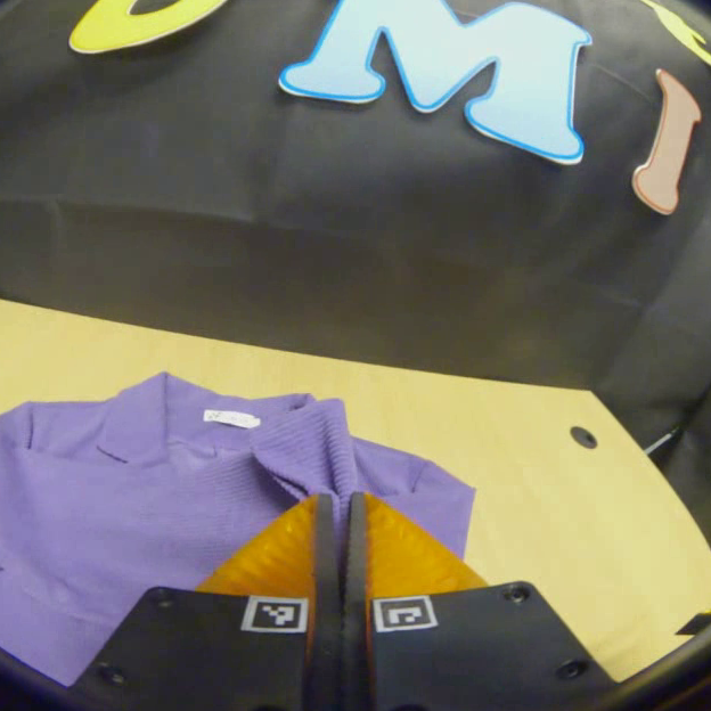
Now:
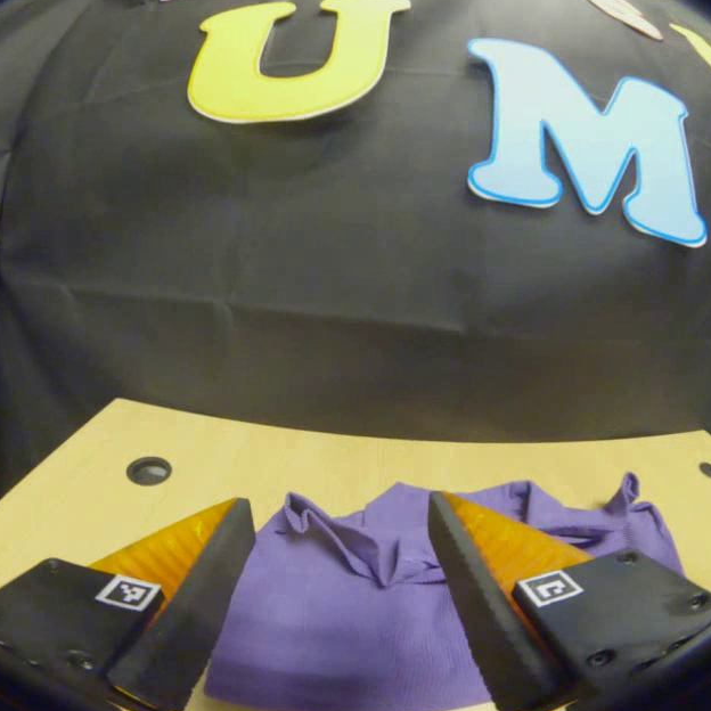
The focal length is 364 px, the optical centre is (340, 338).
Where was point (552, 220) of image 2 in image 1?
[372, 116]
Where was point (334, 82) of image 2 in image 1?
[184, 10]
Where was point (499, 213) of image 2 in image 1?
[310, 109]
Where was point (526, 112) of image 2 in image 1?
[366, 20]
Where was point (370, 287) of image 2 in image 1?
[171, 183]
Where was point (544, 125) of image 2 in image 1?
[381, 31]
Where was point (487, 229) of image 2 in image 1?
[291, 123]
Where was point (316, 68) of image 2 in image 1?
[175, 2]
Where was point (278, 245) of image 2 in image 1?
[103, 149]
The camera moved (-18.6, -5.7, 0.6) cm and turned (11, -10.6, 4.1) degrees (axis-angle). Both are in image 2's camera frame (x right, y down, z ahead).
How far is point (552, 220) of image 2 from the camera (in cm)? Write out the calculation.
Same point in image 1: (372, 116)
Lens distortion: too large to triangulate
Estimated depth: about 38.3 cm
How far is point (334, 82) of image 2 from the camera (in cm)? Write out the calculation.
Same point in image 1: (184, 10)
Lens distortion: too large to triangulate
Estimated depth: about 38.8 cm
